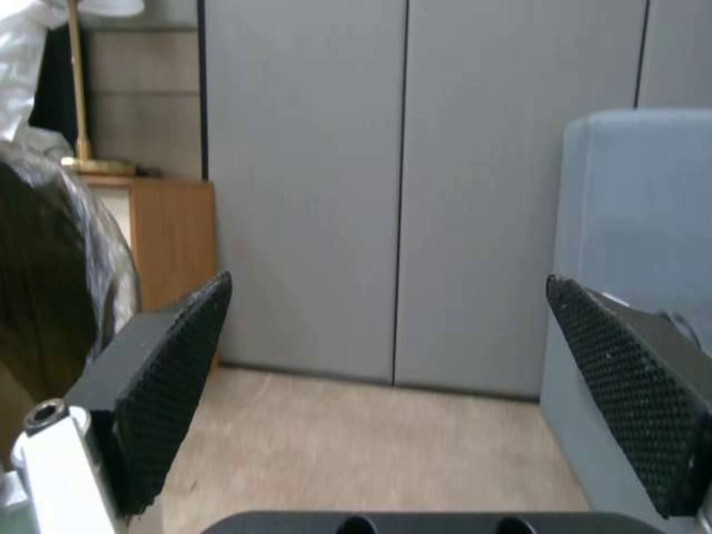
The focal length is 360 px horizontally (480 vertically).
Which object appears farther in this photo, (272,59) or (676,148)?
(272,59)

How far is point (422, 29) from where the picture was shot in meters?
0.870

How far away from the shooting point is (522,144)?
34.38 inches

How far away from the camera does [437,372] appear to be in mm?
1020

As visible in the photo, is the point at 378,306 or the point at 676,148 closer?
the point at 676,148

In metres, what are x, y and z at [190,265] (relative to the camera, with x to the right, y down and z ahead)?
(-0.434, -0.002, 0.945)

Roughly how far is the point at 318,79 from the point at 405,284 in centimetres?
46.7

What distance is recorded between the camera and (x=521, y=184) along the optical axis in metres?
0.889

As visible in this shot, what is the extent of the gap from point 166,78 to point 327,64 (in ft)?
1.530

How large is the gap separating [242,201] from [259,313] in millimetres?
252

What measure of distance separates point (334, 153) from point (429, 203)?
26.8cm

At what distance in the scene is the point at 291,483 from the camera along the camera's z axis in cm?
69.8

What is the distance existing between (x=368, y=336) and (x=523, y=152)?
54.3 centimetres

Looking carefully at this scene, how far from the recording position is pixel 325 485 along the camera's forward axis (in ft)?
2.289

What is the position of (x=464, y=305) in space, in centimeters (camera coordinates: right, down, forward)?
(29.1, 7.9, 97.1)

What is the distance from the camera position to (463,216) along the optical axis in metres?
0.930

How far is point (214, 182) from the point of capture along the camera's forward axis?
103.4cm

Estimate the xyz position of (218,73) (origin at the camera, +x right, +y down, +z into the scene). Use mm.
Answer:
(-377, -395, 980)

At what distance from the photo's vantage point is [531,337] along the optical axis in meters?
0.951

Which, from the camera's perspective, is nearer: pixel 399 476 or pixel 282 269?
pixel 399 476

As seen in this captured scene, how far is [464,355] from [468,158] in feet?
1.311
